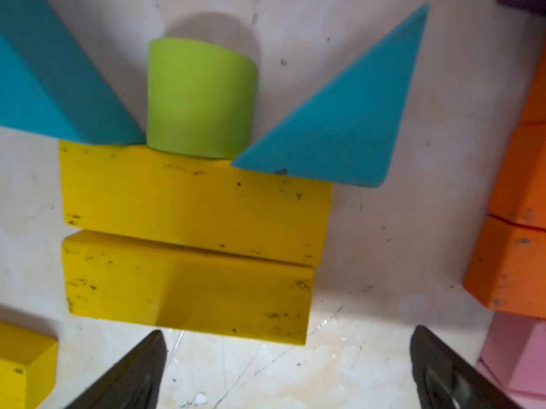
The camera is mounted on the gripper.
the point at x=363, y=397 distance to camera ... 113 millimetres
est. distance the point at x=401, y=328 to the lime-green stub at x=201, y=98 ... 114 millimetres
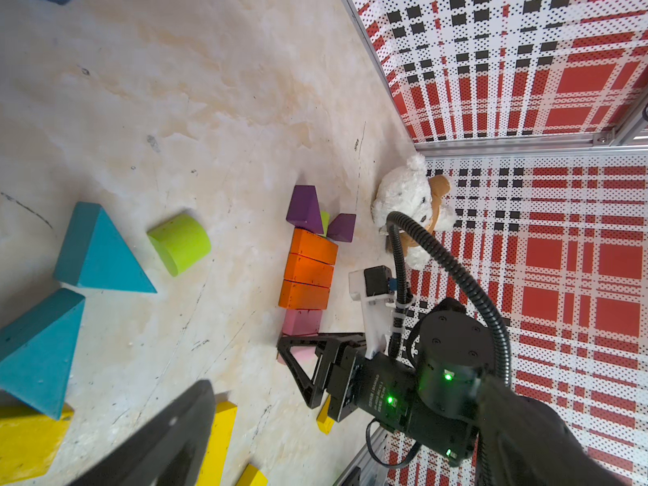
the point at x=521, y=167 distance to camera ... 686 millimetres
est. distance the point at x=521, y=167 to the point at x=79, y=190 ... 860 millimetres
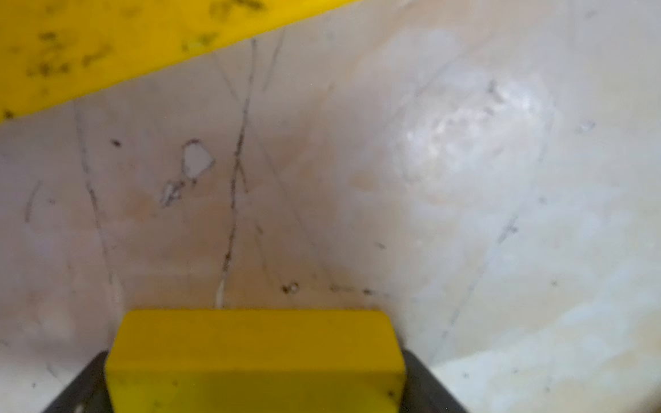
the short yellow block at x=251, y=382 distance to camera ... 81 millimetres
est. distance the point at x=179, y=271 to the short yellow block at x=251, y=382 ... 26 millimetres
